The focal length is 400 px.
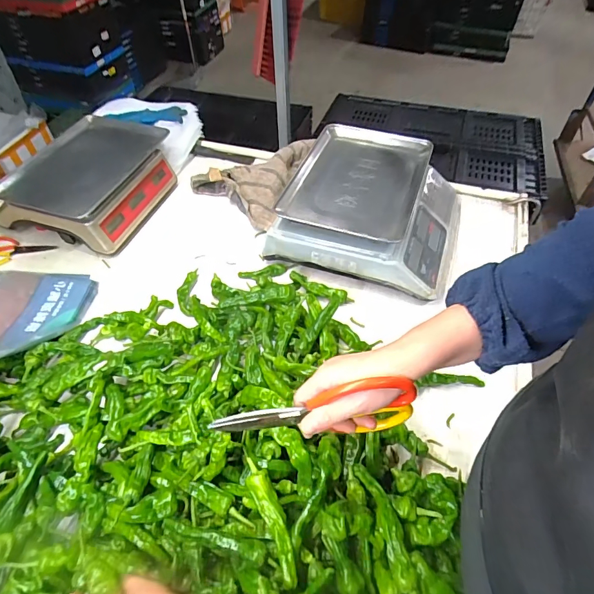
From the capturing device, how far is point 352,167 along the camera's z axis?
843 millimetres

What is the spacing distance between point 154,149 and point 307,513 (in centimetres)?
86.2

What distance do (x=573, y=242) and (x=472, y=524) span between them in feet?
0.90

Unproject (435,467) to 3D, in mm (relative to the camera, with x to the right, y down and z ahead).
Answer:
(195, 242, 564)

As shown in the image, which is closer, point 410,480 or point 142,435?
point 410,480

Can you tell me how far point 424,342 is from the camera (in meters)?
0.38

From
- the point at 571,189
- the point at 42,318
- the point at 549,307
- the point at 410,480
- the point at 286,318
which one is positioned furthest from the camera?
the point at 571,189

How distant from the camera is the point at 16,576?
0.43 meters

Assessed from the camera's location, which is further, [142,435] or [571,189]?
[571,189]

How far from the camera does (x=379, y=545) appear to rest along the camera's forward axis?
43.2 cm

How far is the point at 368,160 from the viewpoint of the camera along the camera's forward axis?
0.85m

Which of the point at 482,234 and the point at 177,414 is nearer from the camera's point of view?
the point at 177,414

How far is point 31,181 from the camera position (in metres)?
0.84

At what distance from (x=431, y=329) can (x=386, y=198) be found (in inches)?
17.48

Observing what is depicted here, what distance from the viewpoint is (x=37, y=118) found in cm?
219.3

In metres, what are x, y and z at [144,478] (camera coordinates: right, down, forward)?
(-0.195, 0.231, 0.496)

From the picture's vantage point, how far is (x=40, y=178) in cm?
86.0

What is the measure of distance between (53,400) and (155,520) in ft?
0.88

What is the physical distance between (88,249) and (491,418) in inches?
32.98

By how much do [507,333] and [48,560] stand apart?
20.95 inches

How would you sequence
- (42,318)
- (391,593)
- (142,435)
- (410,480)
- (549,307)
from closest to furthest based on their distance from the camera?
(549,307) < (391,593) < (410,480) < (142,435) < (42,318)

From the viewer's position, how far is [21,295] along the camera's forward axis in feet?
2.65

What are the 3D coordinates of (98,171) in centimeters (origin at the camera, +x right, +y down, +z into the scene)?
(-48.0, -30.3, 94.1)
